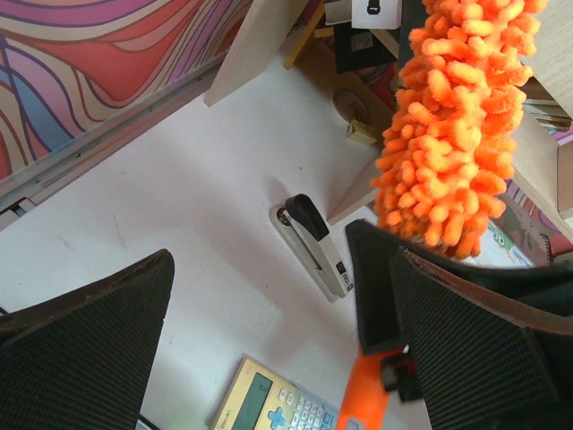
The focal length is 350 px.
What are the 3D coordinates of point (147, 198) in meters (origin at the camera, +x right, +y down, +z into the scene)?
(-0.162, -0.019, 0.408)

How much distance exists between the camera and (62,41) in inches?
12.27

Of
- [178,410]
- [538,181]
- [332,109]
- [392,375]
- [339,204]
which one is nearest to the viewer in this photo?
[392,375]

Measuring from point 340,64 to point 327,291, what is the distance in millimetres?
327

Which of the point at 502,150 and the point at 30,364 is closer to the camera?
the point at 30,364

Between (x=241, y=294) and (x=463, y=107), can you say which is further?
(x=241, y=294)

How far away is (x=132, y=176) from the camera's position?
1.342ft

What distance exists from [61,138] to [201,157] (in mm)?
166

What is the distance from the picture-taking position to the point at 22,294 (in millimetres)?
313

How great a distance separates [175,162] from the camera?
17.52 inches

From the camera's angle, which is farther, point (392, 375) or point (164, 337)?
point (164, 337)

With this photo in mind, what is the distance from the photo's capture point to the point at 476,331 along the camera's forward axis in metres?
0.083

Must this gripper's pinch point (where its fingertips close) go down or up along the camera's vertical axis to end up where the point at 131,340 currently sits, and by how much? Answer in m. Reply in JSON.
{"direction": "down", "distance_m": 0.021}

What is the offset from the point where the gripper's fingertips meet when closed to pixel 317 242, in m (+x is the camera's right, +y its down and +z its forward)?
(0.041, 0.017, 0.295)

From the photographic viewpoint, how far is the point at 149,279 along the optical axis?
12.3cm

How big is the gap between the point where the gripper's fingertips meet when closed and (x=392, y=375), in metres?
0.078

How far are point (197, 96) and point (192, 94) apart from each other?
0.152 feet

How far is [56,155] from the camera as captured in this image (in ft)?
1.393

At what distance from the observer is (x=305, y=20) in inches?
24.44

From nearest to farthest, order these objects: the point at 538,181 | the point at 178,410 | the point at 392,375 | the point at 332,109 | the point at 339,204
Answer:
the point at 392,375 < the point at 178,410 < the point at 538,181 < the point at 339,204 < the point at 332,109

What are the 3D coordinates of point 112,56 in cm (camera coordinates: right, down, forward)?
(-19.3, -17.5, 38.6)

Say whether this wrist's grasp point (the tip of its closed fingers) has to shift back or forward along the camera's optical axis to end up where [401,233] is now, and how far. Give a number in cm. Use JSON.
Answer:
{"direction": "forward", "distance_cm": 4.8}

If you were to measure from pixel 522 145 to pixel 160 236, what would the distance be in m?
0.413

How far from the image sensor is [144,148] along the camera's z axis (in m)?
0.433

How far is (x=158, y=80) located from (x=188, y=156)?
14.9cm

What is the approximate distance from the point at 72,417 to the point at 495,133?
204 mm

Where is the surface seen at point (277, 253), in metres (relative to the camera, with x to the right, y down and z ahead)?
(-0.013, 0.051, 0.466)
